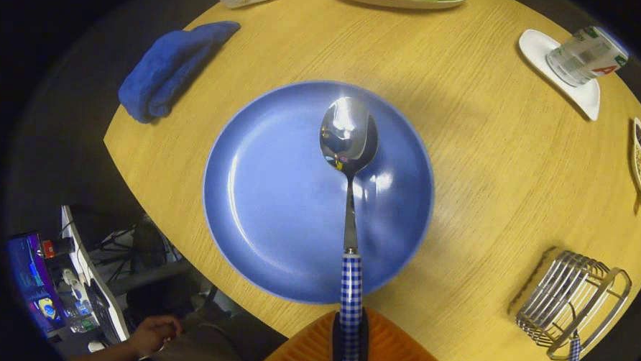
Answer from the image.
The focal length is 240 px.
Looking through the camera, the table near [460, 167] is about 7.1 inches away.
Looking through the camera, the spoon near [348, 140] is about 6.2 inches away.
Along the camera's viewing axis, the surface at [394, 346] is 2.9 inches out.
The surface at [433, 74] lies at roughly 7.7 inches from the camera.
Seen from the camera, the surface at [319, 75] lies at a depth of 8.9 inches.
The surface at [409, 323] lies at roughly 6.8 inches from the camera.
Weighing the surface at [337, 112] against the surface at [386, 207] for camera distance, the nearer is the surface at [337, 112].
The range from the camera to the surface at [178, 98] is 11.4 inches.
